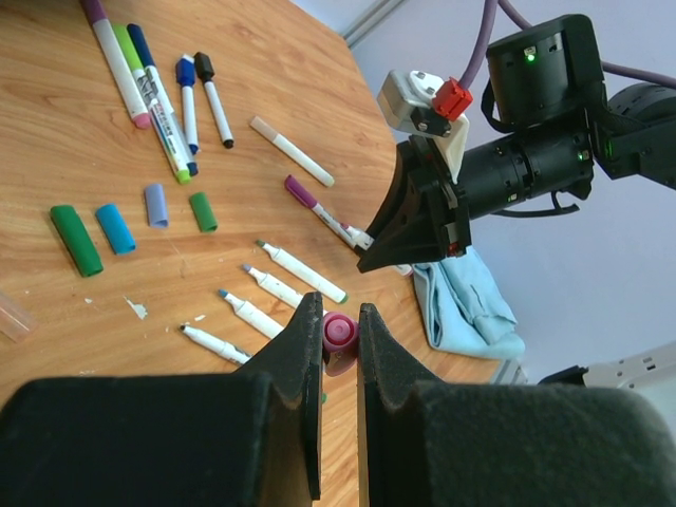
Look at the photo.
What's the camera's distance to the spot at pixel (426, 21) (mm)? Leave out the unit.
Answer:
818
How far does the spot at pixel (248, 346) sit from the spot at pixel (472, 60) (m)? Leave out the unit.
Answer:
0.242
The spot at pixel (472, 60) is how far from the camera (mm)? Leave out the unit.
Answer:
251
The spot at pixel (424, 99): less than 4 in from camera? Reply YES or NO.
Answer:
NO
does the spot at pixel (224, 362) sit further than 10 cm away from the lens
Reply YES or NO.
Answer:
YES
